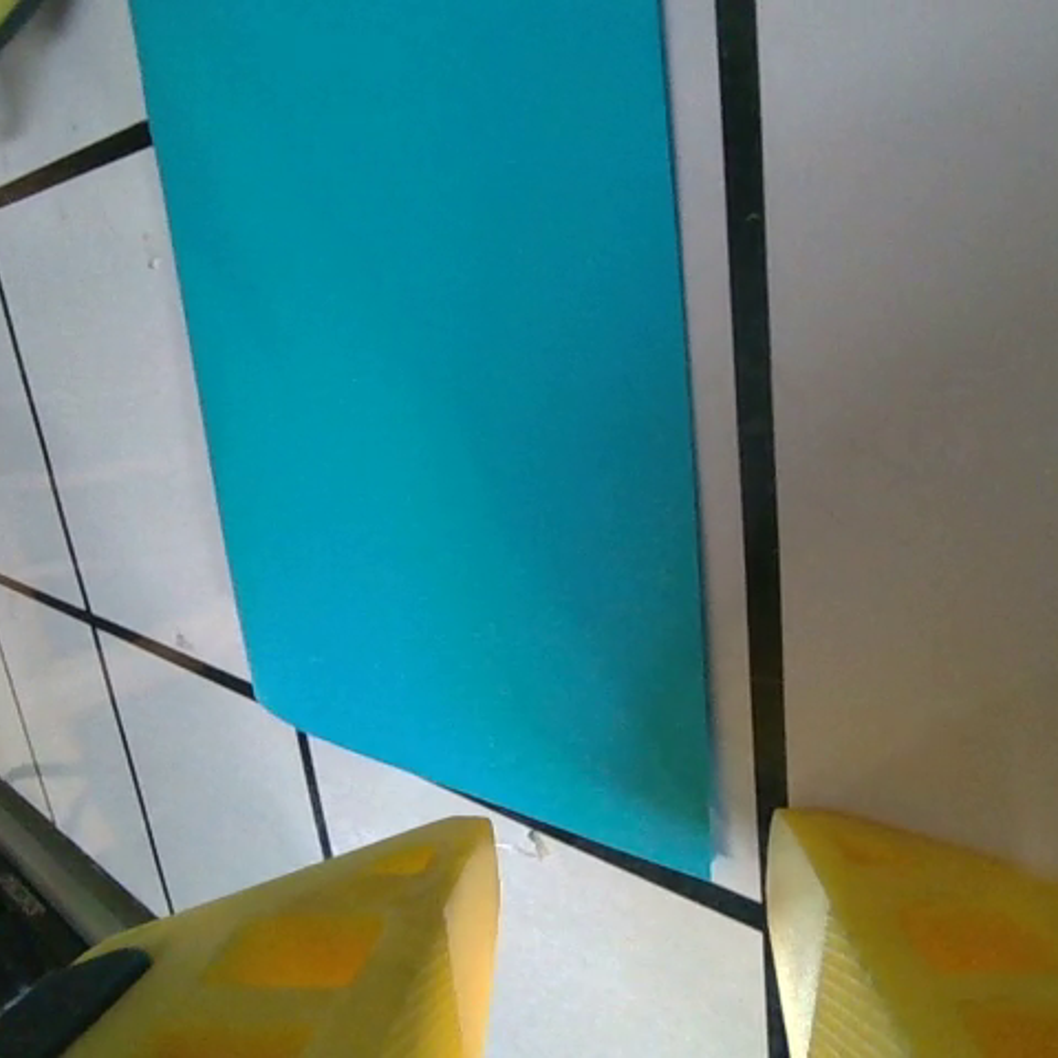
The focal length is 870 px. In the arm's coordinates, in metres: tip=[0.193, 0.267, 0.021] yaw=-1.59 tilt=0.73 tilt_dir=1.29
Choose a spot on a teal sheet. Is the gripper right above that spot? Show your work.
Teal sheet: pixel (419, 188)
Spot straight below the gripper: (689, 814)
Gap right in the picture ~ -0.037 m
Gap up in the picture ~ 0.070 m
Picture right, in the arm's axes = (cos(yaw), sin(yaw)) = (cos(-1.59), sin(-1.59)) = (-0.019, -1.000)
Picture up, in the arm's axes = (-sin(yaw), cos(yaw)) = (1.000, -0.019)
Move = gap right * picture right + gap up * picture up = -0.037 * (-0.019, -1.000) + 0.070 * (1.000, -0.019) = (0.071, 0.036) m
Target = tip + move = (0.193, 0.267) + (0.071, 0.036) = (0.264, 0.303) m
Distance to move = sqrt(0.071**2 + 0.036**2) = 0.080 m
Lined up (within 0.02 m)? 0.080 >= 0.02, so no
